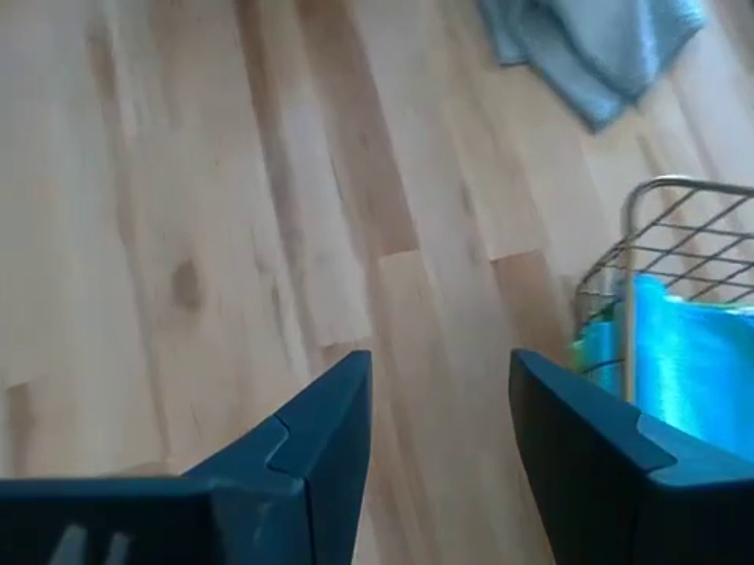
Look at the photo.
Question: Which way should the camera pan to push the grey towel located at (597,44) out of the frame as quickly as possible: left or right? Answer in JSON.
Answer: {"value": "left"}

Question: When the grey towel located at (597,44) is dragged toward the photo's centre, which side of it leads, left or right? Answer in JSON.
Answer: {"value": "left"}

